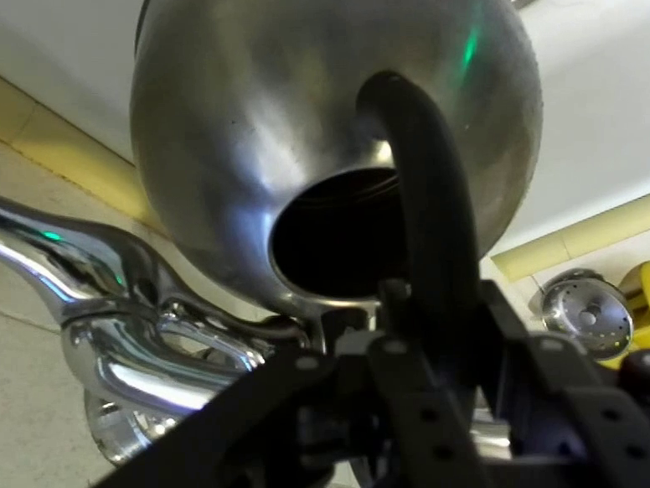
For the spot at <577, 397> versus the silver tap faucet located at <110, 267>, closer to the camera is the spot at <577, 397>.
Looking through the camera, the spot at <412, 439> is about 9.0 centimeters away.
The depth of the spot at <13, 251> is 18.1 centimeters.
